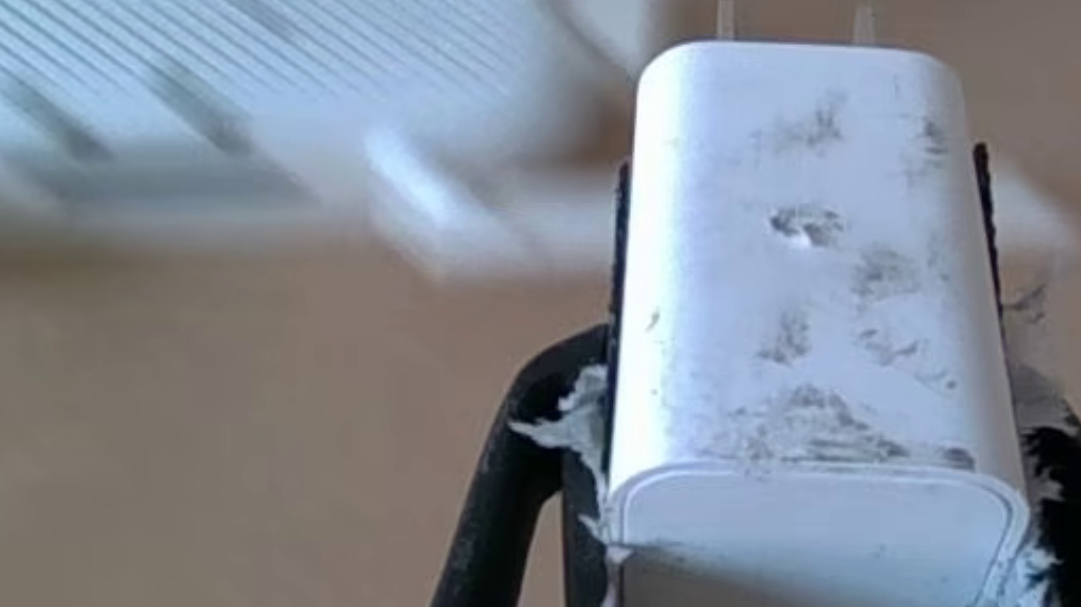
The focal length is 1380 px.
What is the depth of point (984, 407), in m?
0.094
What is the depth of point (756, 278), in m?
0.101
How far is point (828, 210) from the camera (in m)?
0.105
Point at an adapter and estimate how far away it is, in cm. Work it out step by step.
Location: (798, 299)
Endpoints: (612, 421), (1014, 421)
Span in pixels = 1014 - 612 = 402 px
Real span ~ 2.8 cm
Distance from the camera = focal length * real span / span in pixels = 1380 * 2.8 / 402 = 9.6 cm
